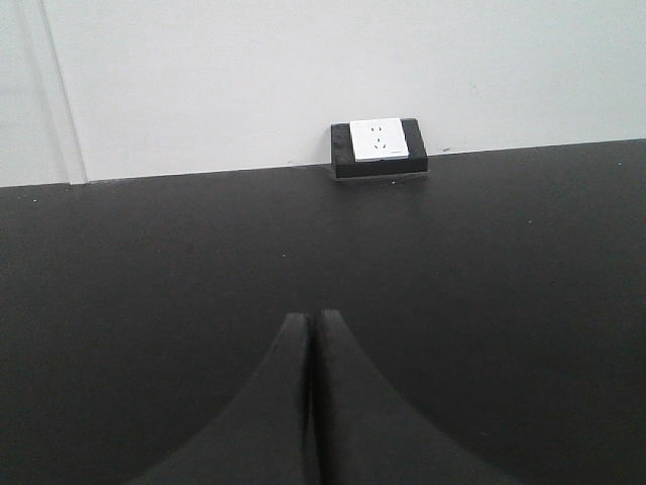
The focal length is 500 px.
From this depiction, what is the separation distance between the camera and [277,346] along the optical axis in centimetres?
9.7

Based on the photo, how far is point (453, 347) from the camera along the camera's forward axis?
39.2 cm

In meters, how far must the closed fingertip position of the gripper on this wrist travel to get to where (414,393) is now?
0.255

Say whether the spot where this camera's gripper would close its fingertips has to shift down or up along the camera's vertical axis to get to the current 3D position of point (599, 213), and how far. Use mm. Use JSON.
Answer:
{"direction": "up", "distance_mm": 39}

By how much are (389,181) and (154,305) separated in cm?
41.2

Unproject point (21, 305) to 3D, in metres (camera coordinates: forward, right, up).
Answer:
(0.492, -0.283, -0.083)

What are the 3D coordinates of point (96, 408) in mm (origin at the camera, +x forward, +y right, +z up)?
(356, -152, -133)

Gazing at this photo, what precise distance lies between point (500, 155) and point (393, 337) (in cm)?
53.9

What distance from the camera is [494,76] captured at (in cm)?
81.4

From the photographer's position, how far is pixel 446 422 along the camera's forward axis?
0.323 metres

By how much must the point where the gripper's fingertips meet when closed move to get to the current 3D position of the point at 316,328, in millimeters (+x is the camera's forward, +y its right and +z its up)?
(-12, 1, 7)

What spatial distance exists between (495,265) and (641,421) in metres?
0.208

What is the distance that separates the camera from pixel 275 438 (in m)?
0.068

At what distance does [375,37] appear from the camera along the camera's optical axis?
0.784 m

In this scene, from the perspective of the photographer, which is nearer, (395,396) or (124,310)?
(395,396)

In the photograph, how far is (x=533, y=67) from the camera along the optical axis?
31.89 inches

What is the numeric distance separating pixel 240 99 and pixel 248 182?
0.454 ft

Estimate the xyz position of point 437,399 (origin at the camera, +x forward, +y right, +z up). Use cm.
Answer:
(34.2, 8.6, -12.2)

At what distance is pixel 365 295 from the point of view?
46.7cm

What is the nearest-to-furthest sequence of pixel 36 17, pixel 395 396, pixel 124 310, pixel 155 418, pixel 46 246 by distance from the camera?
pixel 395 396 < pixel 155 418 < pixel 124 310 < pixel 46 246 < pixel 36 17

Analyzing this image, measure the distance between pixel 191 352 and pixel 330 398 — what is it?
34.7 centimetres

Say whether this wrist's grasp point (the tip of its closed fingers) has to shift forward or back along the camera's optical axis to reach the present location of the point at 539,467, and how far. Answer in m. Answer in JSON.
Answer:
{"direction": "forward", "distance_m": 0.168}

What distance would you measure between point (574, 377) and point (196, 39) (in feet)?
2.225

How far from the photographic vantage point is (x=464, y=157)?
84.1 cm

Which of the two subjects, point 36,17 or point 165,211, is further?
point 36,17

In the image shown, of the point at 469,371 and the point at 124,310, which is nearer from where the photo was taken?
the point at 469,371

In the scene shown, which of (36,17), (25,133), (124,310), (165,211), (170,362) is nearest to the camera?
(170,362)
